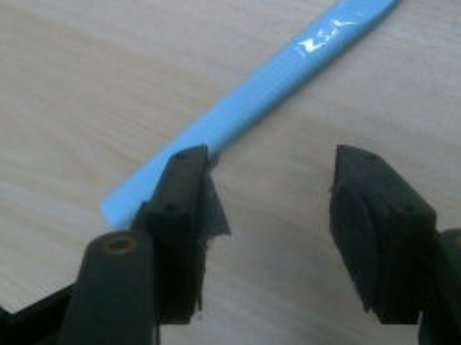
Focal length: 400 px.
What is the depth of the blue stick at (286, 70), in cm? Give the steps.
Actual size: about 1.2 cm
Endpoints: (275, 55), (299, 86)
Size in pixels = sqrt((299 - 275)^2 + (86 - 55)^2) = 39 px
Distance = focal length * actual size / size in pixels = 400 * 1.2 / 39 = 12.3 cm
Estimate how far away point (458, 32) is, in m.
0.119
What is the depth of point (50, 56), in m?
0.153
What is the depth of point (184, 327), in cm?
14.5
